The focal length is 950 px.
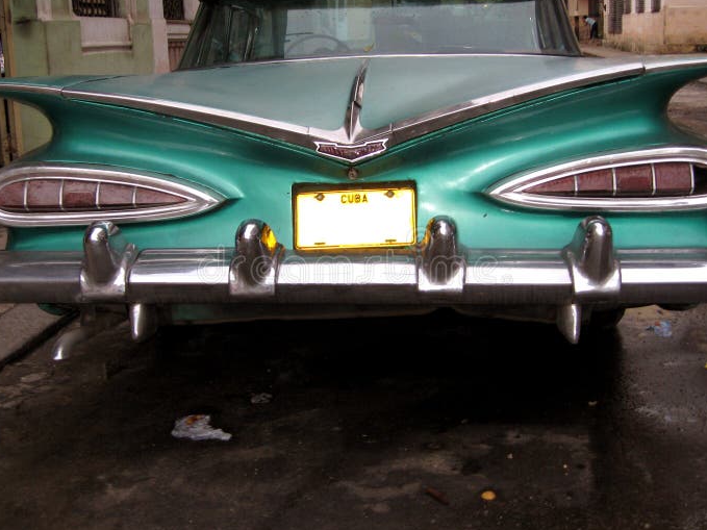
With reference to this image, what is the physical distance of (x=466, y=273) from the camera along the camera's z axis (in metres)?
2.54

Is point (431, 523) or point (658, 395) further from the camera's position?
point (658, 395)

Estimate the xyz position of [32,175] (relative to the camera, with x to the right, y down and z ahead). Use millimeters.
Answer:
(-940, -263, 2776)

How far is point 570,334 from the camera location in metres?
2.62

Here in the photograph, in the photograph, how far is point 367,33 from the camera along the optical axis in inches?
152

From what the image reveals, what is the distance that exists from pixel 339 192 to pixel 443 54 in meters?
1.18

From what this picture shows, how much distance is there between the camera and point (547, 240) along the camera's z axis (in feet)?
8.86

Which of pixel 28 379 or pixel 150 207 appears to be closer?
pixel 150 207

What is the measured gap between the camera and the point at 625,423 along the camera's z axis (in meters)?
3.12

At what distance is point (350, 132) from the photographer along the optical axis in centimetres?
254

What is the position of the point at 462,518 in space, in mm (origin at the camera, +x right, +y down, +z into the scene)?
(287, 664, 2493)

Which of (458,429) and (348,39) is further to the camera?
(348,39)

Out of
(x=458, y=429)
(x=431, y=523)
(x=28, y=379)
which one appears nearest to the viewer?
(x=431, y=523)

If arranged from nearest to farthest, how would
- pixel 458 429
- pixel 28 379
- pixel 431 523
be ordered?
pixel 431 523
pixel 458 429
pixel 28 379

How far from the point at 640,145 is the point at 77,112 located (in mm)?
1622

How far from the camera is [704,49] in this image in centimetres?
3088

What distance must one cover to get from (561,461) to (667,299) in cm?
59

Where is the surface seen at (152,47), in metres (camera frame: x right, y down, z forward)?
(-2.49, -2.70, 11.71)

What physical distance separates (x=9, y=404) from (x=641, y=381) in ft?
7.68

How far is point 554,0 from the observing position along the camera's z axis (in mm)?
3979

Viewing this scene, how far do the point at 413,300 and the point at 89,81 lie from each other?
1289 millimetres

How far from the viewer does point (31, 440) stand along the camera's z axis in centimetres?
314

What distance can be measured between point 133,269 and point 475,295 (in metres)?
0.95
